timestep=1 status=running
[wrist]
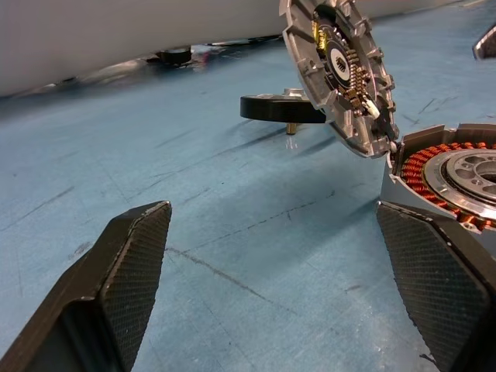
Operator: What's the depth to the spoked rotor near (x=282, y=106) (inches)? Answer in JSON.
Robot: {"value_in": 8.3}
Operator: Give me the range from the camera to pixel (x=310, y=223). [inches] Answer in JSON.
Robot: {"value_in": 6.3}
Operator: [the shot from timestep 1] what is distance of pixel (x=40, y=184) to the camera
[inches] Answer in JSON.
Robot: {"value_in": 8.8}
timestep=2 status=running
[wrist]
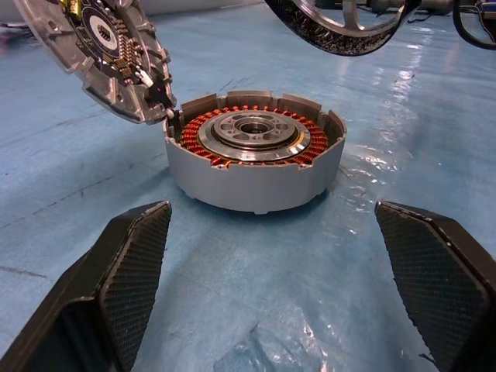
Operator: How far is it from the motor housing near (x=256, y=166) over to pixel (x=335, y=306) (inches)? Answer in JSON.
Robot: {"value_in": 2.3}
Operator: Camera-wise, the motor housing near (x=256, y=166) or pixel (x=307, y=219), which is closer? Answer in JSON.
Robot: {"value": "motor housing near (x=256, y=166)"}
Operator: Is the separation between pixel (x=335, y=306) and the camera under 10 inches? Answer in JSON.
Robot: {"value": true}
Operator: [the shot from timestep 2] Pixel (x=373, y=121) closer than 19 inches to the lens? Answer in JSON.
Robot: {"value": true}
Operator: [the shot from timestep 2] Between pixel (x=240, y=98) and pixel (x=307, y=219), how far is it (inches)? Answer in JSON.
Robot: {"value_in": 3.6}
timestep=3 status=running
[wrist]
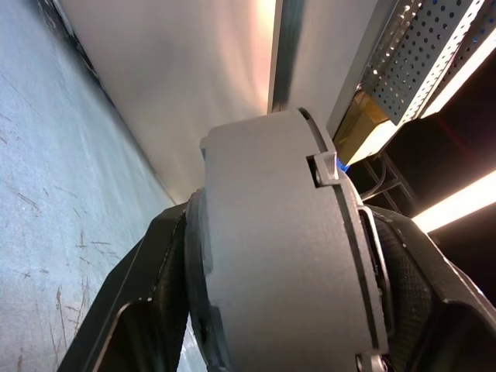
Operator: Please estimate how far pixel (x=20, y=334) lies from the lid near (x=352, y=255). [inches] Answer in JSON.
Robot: {"value_in": 6.1}
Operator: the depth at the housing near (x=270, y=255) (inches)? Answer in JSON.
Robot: {"value_in": 2.6}
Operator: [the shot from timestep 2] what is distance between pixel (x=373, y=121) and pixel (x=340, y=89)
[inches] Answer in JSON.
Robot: {"value_in": 3.0}
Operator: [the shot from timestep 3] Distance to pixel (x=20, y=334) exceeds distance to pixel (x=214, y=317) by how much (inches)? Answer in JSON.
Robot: {"value_in": 2.9}
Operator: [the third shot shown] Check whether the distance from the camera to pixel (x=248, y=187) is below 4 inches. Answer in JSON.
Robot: {"value": true}
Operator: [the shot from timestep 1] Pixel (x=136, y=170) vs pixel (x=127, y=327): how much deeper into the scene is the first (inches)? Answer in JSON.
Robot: {"value_in": 6.1}
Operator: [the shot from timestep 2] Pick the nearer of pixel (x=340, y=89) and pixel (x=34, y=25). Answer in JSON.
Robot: {"value": "pixel (x=34, y=25)"}
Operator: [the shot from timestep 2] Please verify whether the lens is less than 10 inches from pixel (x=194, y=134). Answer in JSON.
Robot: {"value": true}
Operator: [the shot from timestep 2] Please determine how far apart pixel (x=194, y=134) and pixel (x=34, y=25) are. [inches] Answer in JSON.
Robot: {"value_in": 3.1}
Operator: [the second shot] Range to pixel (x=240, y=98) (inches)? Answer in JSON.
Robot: {"value_in": 7.6}
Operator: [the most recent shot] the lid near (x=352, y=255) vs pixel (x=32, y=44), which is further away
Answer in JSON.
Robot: {"value": "pixel (x=32, y=44)"}
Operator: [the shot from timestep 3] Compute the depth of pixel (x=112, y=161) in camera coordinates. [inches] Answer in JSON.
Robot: {"value_in": 17.1}
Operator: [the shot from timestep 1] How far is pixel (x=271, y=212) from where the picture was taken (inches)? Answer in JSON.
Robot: {"value_in": 6.7}
